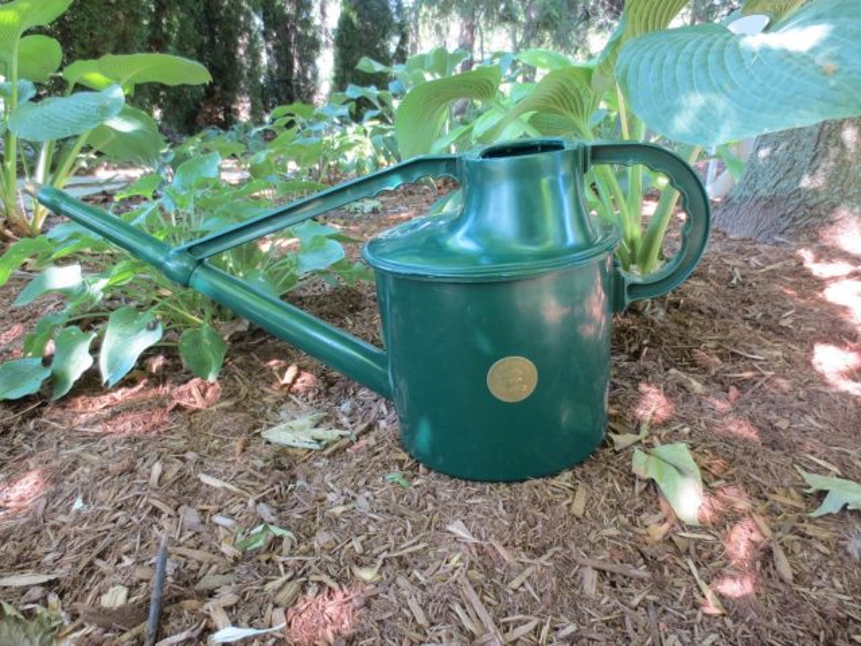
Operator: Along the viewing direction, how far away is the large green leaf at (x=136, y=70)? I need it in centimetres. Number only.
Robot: 104.8
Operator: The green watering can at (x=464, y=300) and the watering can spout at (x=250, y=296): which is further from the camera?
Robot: watering can spout
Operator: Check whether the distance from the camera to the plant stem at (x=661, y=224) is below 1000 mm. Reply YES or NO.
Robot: YES
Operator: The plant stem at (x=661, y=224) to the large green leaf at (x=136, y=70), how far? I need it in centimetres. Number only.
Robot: 75.7
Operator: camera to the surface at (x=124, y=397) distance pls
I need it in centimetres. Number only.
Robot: 74.3
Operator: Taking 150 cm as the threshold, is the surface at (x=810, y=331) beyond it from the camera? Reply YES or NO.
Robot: NO
